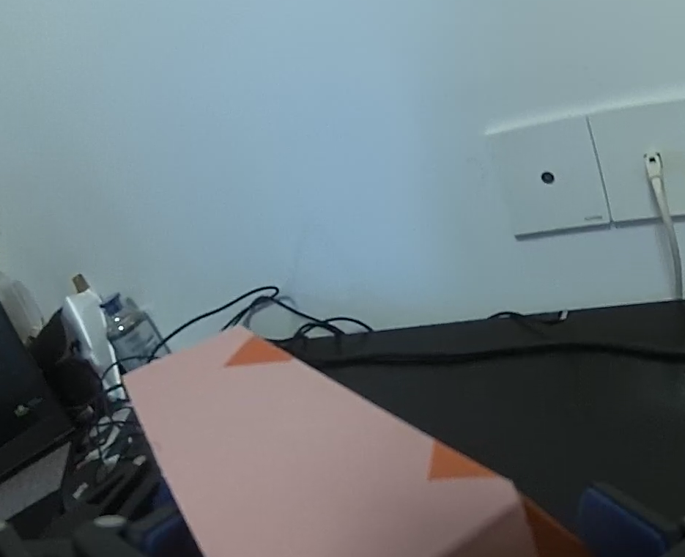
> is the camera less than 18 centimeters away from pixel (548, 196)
Nope
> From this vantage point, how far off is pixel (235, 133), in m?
About 0.536 meters
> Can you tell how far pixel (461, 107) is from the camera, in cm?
About 41.5 centimeters
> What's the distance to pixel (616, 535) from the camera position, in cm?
About 9.3 centimeters
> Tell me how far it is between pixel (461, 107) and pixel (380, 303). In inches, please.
About 8.6 inches
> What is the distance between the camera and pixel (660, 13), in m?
About 0.303 meters
